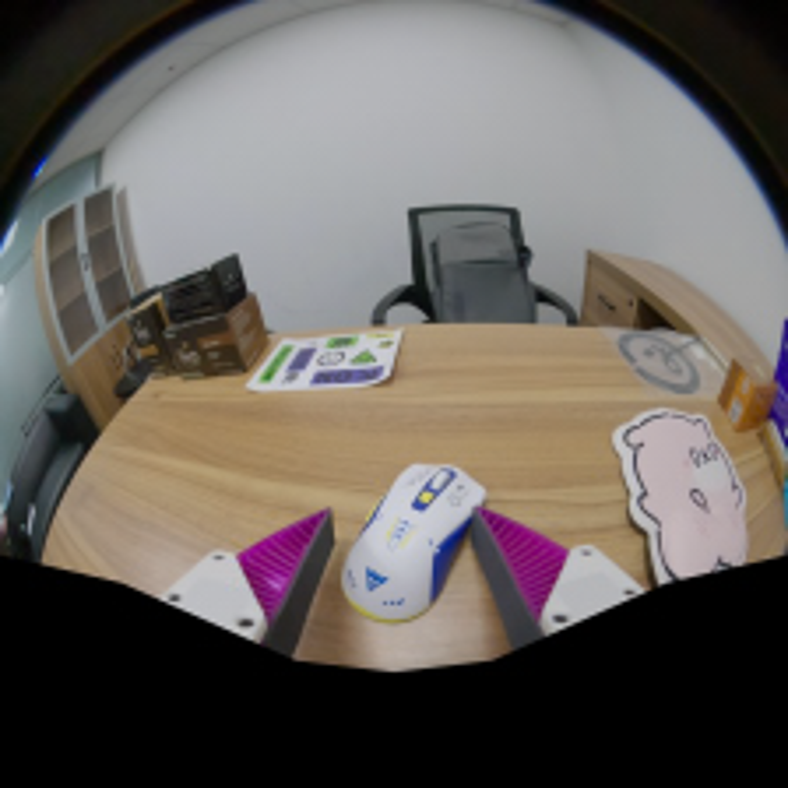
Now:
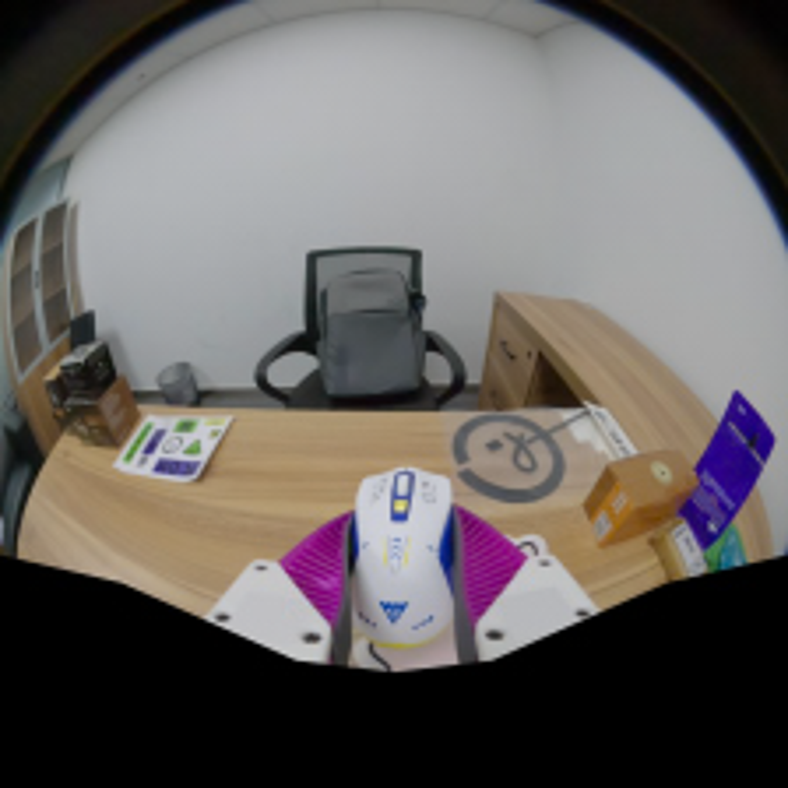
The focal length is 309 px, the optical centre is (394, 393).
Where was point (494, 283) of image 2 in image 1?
[578, 245]
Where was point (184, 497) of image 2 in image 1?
[372, 400]
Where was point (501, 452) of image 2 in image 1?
[654, 358]
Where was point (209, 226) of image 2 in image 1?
[289, 193]
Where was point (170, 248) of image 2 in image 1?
[247, 216]
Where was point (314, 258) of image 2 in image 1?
[416, 215]
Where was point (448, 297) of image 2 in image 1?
[537, 258]
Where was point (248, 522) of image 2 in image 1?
[469, 412]
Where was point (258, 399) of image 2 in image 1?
hidden
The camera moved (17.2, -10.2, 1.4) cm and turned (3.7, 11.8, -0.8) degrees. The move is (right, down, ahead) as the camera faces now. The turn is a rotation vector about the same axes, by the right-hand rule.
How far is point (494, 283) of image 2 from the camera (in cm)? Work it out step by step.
Same point in image 1: (578, 245)
Lens distortion: too large to triangulate
Depth by eye ~ 144.7 cm
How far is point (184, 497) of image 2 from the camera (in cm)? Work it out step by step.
Same point in image 1: (372, 400)
Lens distortion: too large to triangulate
Depth by eye ~ 30.1 cm
